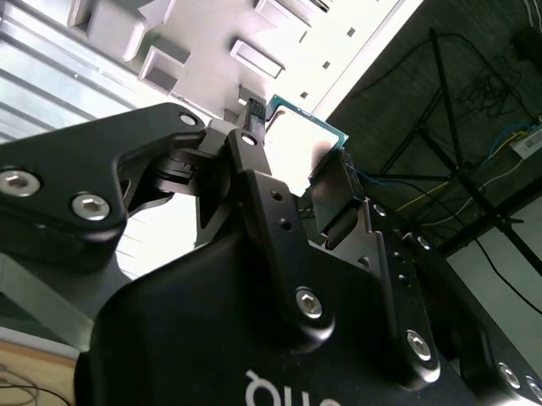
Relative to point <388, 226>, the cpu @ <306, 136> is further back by 30mm.
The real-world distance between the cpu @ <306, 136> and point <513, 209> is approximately 1295mm.
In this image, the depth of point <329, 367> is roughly 67mm.
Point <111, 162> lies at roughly 78mm from the camera.
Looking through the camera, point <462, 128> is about 1326mm away.
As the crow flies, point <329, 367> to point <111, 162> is 65mm.
